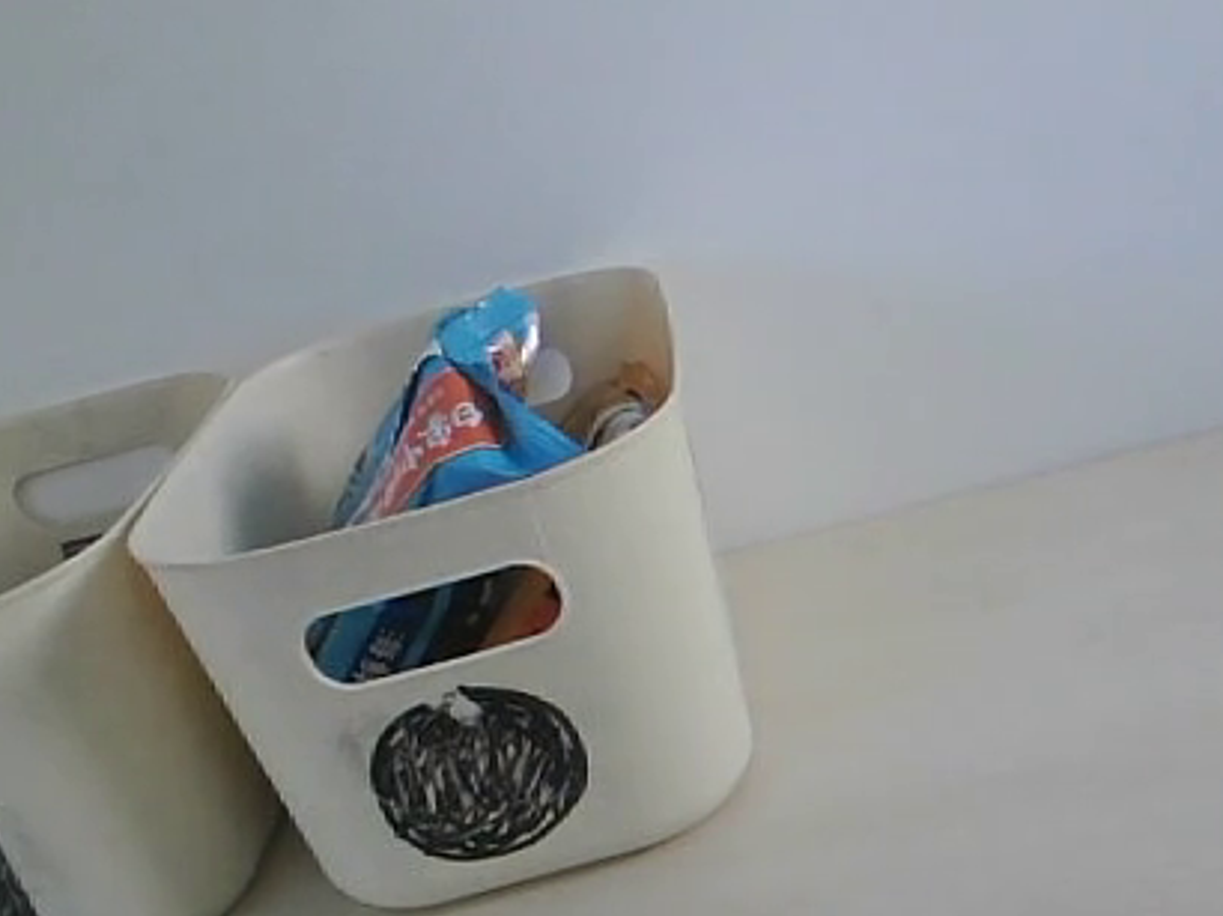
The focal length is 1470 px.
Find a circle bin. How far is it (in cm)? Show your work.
Position in the image: (657, 631)
Endpoints: (209, 668), (704, 533)
Span in pixels = √((704 − 209)² + (668 − 533)²) = 513 px
True span ≈ 15.6 cm
Distance = focal length × true span / span in pixels = 1470 × 15.6 / 513 = 44.7 cm
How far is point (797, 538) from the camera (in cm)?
69.2
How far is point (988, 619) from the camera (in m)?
0.581
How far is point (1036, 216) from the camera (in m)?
0.627
